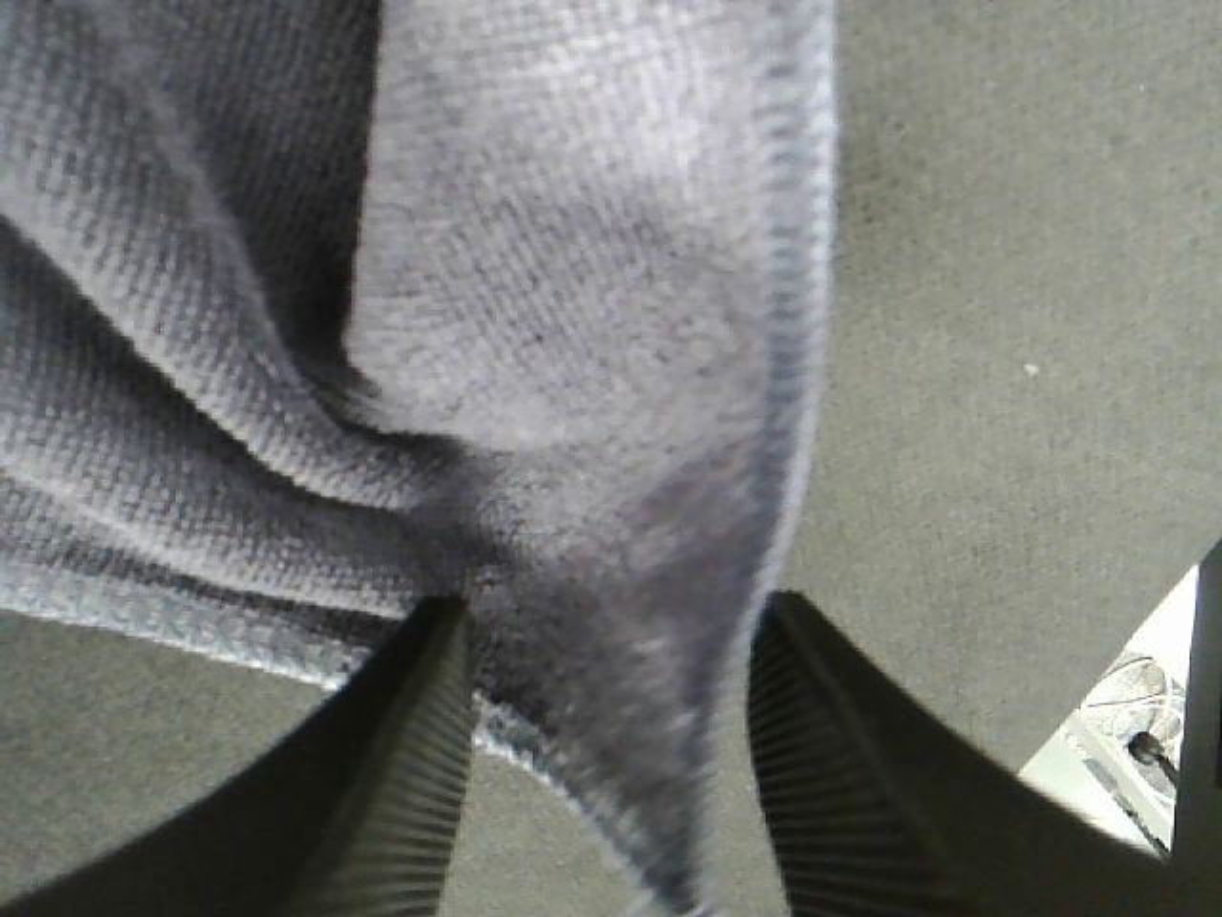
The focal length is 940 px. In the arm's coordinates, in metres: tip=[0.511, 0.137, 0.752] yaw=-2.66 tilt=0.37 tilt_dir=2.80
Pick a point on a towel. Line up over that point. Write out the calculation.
Towel: at (401, 300)
Spot straight below the gripper: (594, 627)
Error right in the picture: about -0.020 m
Error up in the picture: about 0.046 m
Picture right, in the arm's axes = (cos(yaw), sin(yaw)) = (cos(-2.66), sin(-2.66)) = (-0.886, -0.463)
Picture up, in the arm's axes = (-sin(yaw), cos(yaw)) = (0.463, -0.886)
Move = error right * picture right + error up * picture up = -0.020 * (-0.886, -0.463) + 0.046 * (0.463, -0.886) = (0.039, -0.031) m
Goal = tip + move = (0.511, 0.137) + (0.039, -0.031) = (0.550, 0.106) m
Distance to move = sqrt(0.039^2 + (-0.031)^2) = 0.050 m
Lined up already (within 0.02 m)? 0.050 >= 0.02, so no
